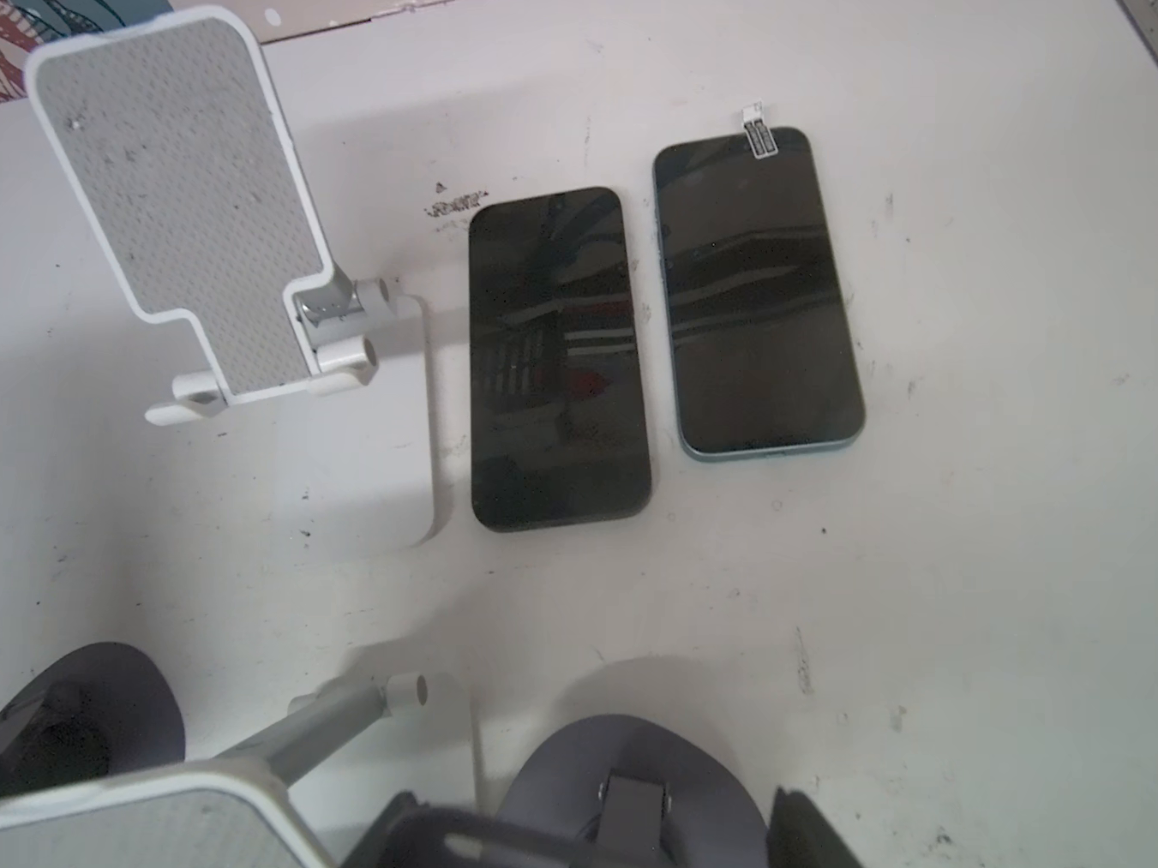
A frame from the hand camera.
**Would you say the round-based dark grey stand located at (591, 787) or the phone located at (557, 398) is farther from the camera? Tell me briefly.**
The phone, I'd say.

**width of the phone located at (557, 398) (cm)? No need to be exact. Answer in a sentence.**
It measures about 7 centimetres.

